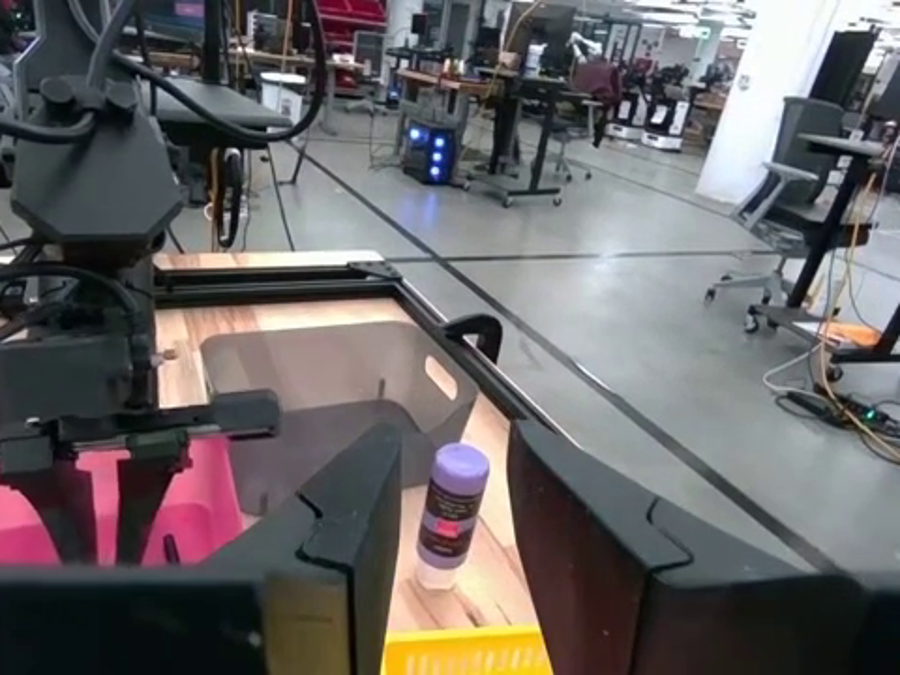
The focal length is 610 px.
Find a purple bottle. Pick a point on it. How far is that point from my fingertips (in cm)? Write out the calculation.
Where the fingertips would meet: pixel (458, 443), depth: about 10.9 cm
Purple bottle: pixel (460, 465), depth: about 35.8 cm
Ahead = object depth - fingertip depth = 35.8 - 10.9 = 24.9 cm
Right of the fingertips: about 2.5 cm
Down from the fingertips: about 5.5 cm
Total distance = sqrt(ahead^2 + right^2 + down^2) = sqrt(24.9^2 + 2.5^2 + 5.5^2) = 25.6 cm
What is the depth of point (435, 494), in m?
0.37
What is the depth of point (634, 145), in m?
6.70
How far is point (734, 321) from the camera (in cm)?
338.1
